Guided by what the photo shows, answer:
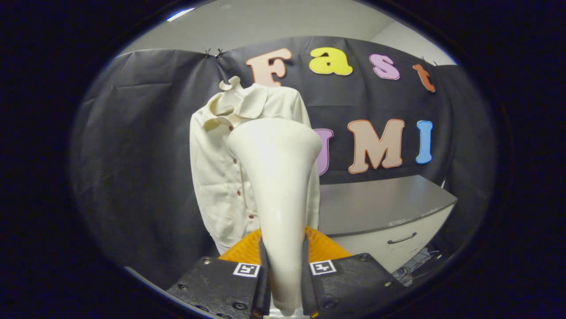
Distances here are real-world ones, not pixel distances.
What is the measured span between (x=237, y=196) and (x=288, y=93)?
13.71 inches

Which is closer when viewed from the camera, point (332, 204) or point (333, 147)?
point (332, 204)

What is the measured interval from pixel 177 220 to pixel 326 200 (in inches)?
25.26

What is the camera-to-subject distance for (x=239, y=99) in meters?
0.334

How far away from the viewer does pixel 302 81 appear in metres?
0.606

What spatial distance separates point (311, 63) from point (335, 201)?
29.99 inches

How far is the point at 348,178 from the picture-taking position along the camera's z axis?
696 millimetres

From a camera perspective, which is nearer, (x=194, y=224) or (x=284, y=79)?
(x=194, y=224)

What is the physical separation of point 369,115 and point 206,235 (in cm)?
104.1

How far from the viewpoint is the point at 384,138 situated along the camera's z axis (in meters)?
0.598

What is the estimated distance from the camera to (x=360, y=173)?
675 millimetres

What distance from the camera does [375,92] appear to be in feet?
1.781

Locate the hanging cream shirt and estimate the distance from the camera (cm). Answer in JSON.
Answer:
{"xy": [216, 177], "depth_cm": 37.5}

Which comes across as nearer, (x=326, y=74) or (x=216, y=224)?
(x=216, y=224)

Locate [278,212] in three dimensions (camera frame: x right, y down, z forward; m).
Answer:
(-0.007, 0.043, 0.105)

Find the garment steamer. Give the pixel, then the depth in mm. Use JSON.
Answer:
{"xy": [276, 177], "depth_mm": 114}

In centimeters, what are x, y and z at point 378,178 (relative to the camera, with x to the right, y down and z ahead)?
(50.3, 9.4, 66.3)

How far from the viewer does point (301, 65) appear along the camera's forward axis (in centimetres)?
57.9

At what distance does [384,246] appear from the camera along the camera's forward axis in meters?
0.270
